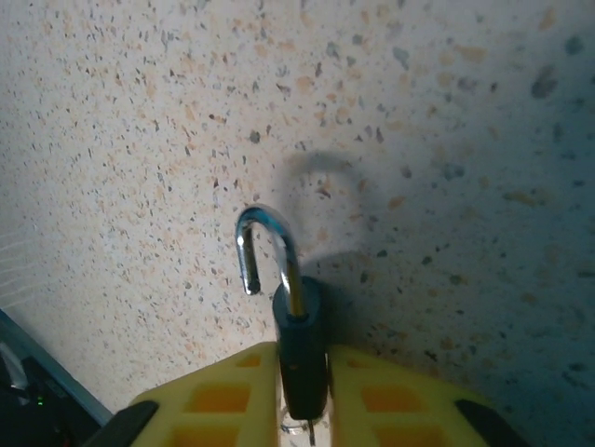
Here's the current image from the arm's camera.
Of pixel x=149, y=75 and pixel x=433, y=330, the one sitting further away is pixel x=149, y=75.
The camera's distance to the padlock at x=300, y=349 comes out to 83 mm.
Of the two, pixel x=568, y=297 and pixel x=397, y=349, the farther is pixel x=397, y=349.
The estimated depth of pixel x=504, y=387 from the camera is 71 mm.
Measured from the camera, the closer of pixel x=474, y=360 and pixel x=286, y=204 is pixel x=474, y=360.
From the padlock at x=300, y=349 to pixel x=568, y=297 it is 53 mm.
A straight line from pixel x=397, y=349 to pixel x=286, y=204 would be 45 mm long.
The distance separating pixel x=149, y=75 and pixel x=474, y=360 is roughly 120 mm.
